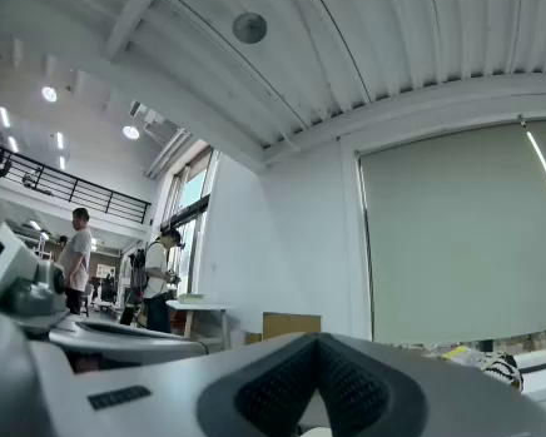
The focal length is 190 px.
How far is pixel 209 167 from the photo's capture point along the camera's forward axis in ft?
15.87

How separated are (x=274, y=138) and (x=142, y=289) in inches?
88.31

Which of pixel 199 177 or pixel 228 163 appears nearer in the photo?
pixel 228 163

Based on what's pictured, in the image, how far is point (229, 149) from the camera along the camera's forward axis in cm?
215.9

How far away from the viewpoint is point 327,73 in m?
1.43

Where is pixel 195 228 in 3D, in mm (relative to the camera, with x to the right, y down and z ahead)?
(-1746, 203, 4293)

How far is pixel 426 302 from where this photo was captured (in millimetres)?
1028

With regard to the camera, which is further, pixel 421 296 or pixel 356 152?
pixel 356 152

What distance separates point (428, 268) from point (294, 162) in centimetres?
176.7

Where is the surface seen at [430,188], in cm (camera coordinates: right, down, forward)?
(129.1, -29.3, 125.2)

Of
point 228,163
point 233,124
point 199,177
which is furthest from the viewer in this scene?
point 199,177

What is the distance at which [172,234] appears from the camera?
2.22 meters

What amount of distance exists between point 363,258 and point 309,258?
18.98 inches

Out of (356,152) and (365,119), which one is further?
(356,152)

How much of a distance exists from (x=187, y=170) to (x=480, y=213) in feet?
23.89

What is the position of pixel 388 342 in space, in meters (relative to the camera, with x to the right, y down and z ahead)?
(0.881, 0.978, 1.116)

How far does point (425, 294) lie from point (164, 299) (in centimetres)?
244.8

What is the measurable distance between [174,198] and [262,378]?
736.7 centimetres

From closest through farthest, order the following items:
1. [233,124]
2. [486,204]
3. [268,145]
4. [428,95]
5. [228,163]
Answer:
[486,204], [428,95], [233,124], [268,145], [228,163]

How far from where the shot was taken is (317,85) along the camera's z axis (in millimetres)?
1579

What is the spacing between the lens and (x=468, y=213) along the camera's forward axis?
0.98 meters

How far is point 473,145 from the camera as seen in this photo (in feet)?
3.43

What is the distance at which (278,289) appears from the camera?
177.2 cm
